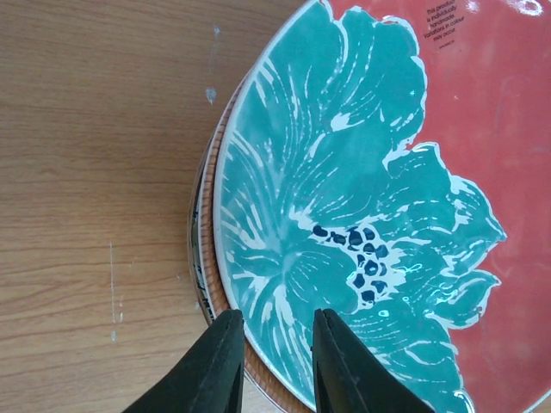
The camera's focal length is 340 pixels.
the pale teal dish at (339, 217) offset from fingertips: right: 28 mm / up: 3 mm / forward: 67 mm
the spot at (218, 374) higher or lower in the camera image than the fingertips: lower
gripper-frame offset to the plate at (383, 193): right: 50 mm / up: 11 mm / forward: 77 mm
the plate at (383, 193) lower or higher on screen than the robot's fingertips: higher
